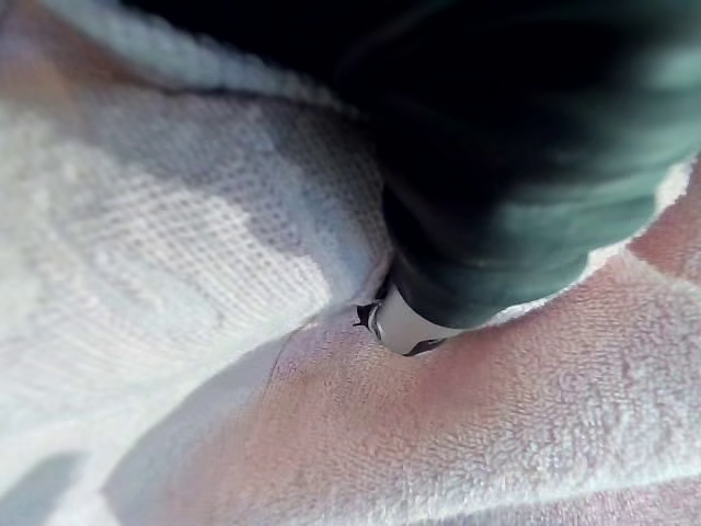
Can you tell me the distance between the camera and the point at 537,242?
66 millimetres

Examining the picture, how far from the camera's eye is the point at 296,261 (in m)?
0.077

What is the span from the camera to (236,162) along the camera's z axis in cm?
6.8

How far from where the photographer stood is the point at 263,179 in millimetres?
71

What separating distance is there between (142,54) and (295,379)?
88 millimetres

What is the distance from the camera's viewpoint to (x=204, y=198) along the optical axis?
0.224 ft

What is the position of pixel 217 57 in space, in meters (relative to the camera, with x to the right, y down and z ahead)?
(-0.028, -0.042, 0.064)

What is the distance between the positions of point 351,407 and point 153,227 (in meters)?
0.068

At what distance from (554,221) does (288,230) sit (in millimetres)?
54

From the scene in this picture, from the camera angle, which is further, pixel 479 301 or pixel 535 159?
pixel 479 301

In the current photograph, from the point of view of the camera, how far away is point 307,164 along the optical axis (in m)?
0.074

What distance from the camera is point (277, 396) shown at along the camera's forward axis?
0.342ft

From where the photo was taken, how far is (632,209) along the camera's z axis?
6.6 centimetres

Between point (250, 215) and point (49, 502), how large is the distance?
0.138 m

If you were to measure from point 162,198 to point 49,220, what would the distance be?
0.073ft

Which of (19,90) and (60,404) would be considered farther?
(60,404)

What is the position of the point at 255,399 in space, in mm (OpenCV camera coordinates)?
(-33, 40, 106)

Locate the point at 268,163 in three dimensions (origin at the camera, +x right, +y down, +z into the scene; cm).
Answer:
(-1.9, -2.4, 7.1)

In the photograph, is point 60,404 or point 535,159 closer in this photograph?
point 535,159

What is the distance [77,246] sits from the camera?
68 mm

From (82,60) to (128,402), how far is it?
0.090 metres
